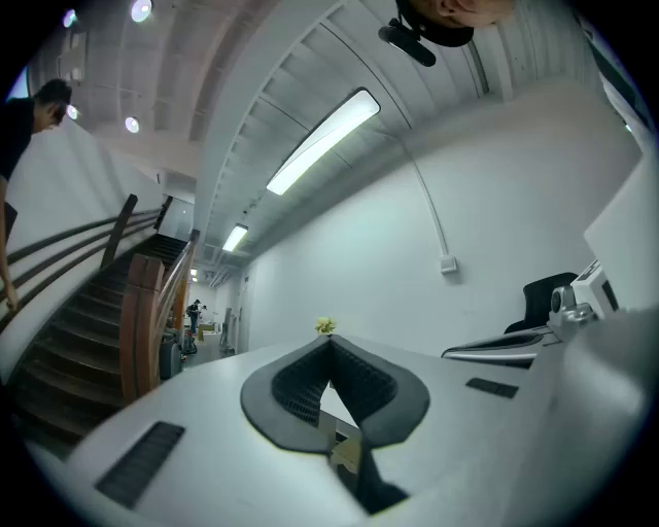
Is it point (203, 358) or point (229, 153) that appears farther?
point (203, 358)

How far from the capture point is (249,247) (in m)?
3.607

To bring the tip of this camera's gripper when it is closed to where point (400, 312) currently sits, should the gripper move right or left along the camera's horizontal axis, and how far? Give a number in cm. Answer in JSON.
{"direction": "right", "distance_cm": 42.1}

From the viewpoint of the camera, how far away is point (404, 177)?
1.046 meters

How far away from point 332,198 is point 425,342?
5.222ft

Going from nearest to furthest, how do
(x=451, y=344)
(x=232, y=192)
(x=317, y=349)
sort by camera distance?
(x=317, y=349) → (x=451, y=344) → (x=232, y=192)

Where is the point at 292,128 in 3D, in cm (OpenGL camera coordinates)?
(-33.0, 122.3, -114.0)

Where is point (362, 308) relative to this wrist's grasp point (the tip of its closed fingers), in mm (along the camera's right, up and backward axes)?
(233, -279, -958)

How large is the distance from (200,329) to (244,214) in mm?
4362

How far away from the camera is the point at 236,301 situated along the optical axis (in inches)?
153.05

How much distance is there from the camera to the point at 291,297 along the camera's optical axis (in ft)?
5.924

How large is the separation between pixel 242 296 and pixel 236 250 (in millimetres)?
1158

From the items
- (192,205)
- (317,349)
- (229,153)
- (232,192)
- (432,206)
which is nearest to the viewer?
(317,349)

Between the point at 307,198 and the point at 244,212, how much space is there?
1126 mm

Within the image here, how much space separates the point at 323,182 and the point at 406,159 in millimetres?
1019

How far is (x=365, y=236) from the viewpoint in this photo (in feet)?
3.980

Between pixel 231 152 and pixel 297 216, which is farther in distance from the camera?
pixel 297 216

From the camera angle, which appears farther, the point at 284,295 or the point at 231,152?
the point at 284,295

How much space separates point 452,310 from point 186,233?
4.864 metres

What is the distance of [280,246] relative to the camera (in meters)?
2.408

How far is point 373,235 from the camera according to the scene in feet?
3.795

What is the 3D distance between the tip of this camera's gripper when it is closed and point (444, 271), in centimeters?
83.9

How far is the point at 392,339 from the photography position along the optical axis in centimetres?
85.4

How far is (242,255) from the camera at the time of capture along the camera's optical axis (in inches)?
143.01

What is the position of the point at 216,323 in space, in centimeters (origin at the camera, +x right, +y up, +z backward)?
(-387.8, -214.5, -447.0)

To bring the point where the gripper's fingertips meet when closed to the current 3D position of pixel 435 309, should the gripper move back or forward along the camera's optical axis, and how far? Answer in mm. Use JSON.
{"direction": "forward", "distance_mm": 616}

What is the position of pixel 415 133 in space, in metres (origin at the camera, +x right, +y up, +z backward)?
(0.756, 1.129, -1.023)
